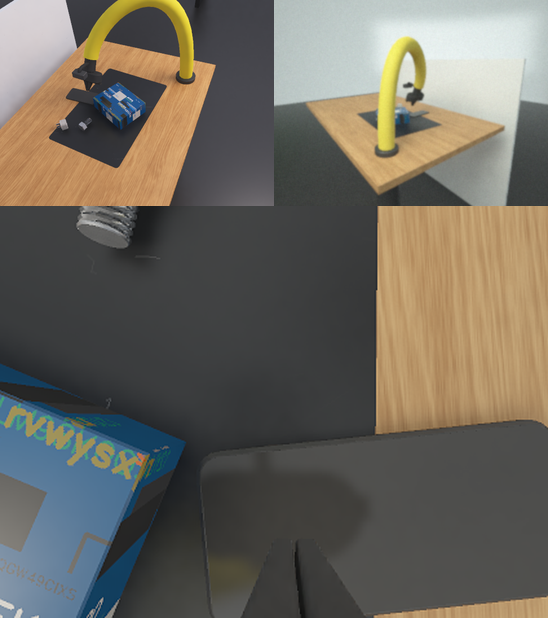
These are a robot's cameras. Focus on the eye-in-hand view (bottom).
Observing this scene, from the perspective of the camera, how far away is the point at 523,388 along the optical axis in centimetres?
16.9

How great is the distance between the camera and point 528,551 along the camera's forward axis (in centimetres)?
15.9

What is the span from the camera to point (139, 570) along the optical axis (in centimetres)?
16.2

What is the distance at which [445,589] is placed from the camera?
158mm

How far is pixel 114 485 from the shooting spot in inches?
4.20

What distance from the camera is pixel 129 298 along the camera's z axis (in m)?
0.16

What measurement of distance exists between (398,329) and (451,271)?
3.4cm

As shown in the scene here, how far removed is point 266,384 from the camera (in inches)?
6.49

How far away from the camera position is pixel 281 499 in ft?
0.51

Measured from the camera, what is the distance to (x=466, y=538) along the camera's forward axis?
15.9 centimetres

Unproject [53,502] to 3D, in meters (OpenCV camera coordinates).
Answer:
(-0.059, 0.024, 0.106)

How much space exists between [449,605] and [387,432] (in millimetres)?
70

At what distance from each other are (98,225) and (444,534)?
0.564ft

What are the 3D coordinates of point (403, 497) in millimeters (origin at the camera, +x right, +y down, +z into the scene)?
(50, 33, 158)

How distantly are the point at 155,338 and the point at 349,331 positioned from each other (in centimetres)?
8.1

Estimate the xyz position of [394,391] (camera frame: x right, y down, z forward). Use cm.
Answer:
(5.0, -0.8, 16.7)
